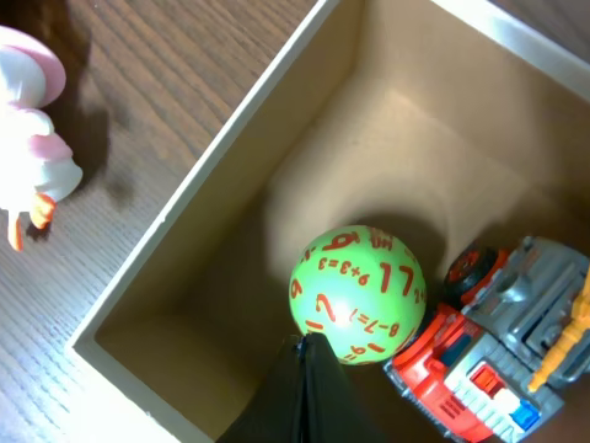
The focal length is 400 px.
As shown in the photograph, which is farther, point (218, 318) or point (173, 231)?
point (218, 318)

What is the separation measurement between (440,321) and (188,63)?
0.206m

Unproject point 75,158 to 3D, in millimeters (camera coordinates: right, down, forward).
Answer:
(-136, -39, 248)

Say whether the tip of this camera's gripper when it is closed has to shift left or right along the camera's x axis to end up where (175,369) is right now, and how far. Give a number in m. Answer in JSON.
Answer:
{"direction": "left", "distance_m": 0.053}

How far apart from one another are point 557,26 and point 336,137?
0.145 metres

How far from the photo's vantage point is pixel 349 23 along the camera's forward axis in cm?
17.5

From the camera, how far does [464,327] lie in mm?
173

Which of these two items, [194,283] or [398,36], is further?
[194,283]

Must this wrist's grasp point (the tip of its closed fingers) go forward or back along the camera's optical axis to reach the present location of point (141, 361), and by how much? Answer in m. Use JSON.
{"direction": "forward", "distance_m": 0.065}

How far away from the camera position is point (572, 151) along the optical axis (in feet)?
0.558

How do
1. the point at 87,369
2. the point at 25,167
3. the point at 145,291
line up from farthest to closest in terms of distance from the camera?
the point at 25,167 > the point at 145,291 > the point at 87,369

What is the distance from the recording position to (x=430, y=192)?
228mm

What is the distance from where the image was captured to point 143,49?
0.816ft

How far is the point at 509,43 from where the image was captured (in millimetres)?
137

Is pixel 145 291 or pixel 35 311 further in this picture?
pixel 35 311

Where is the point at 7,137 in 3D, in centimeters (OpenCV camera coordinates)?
(-15.0, -4.4, 20.9)

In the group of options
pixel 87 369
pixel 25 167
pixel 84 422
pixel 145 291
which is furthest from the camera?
pixel 84 422

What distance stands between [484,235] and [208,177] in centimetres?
15.9

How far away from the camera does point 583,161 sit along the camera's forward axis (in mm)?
171

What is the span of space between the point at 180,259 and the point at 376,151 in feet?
0.413

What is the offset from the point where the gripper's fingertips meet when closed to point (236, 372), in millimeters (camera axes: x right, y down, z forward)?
(-32, 44, 113)

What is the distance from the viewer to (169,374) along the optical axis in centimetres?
16.4

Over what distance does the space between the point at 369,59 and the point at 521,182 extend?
0.111 meters

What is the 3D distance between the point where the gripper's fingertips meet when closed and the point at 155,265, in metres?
0.088

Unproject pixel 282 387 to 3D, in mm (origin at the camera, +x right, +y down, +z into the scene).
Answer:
(-2, 29, 71)

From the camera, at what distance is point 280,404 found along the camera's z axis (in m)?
0.065

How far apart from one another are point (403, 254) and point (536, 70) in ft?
0.277
